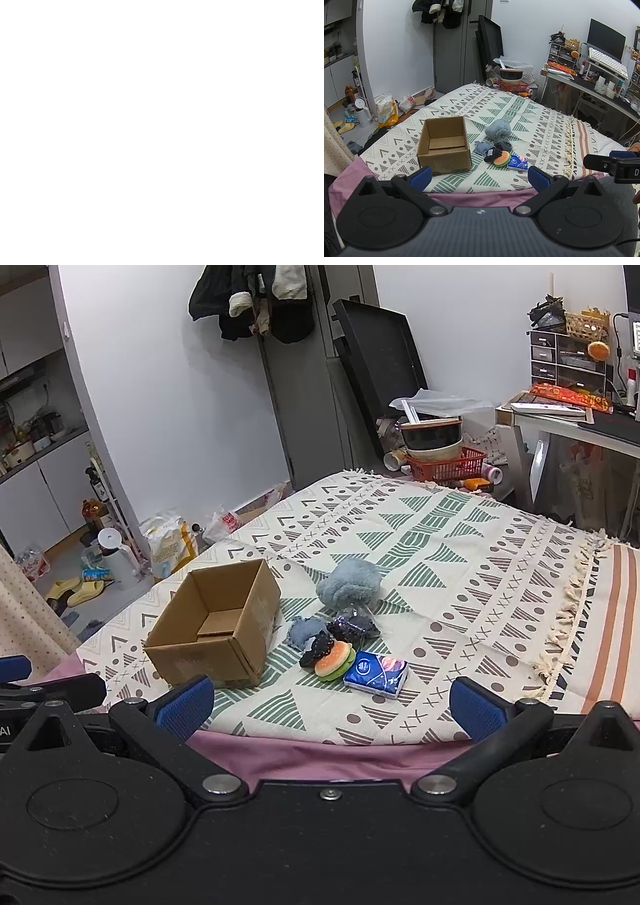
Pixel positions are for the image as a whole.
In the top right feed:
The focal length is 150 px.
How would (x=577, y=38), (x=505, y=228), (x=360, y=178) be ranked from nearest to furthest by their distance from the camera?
(x=505, y=228) < (x=360, y=178) < (x=577, y=38)

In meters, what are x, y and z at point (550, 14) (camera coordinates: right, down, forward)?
(0.587, -0.988, 0.831)

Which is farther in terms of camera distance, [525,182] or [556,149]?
[556,149]

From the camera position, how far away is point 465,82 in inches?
68.09

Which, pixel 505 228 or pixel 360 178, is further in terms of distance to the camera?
pixel 360 178

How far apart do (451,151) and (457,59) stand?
1.416 meters

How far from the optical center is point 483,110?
0.794 m

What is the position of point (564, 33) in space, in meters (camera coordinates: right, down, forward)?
(0.677, -0.795, 0.849)

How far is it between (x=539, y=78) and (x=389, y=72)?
1535 millimetres

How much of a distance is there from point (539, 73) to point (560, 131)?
74.7 centimetres

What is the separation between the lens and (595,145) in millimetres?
590

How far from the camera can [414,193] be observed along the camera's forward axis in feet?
0.231

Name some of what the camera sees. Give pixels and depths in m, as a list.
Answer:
- tissue pack (518,163): 0.492 m
- blue plush (497,131): 0.556 m
- open box (445,146): 0.570 m
- bed (541,122): 0.726 m
- denim pouch (482,147): 0.552 m
- burger toy (502,158): 0.488 m

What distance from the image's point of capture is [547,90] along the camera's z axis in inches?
47.74

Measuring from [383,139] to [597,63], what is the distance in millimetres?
1381

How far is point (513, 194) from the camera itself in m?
0.418

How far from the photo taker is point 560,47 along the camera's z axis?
0.882 m

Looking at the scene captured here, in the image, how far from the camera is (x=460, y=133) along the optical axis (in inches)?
24.25
